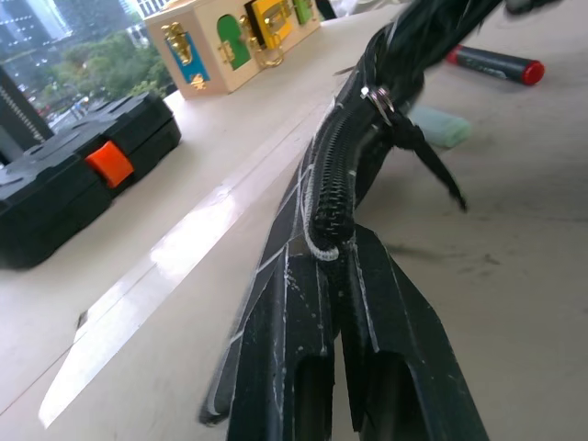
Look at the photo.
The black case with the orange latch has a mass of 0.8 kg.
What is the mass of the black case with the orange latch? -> The black case has a mass of 0.8 kg.
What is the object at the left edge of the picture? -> It is a black plastic case with an orange latch.
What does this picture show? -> A black gripper is at a black fabric item with a zipper on a light tabletop, with a black case, a colorful wooden box and a marker around it.
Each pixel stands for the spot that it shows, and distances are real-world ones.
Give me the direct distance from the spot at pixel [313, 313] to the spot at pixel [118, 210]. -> ~32cm
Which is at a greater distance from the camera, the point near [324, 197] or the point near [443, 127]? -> The point near [443, 127] is farther.
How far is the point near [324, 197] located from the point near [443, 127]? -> I get 20cm.
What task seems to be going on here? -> Handling a zippered black pouch
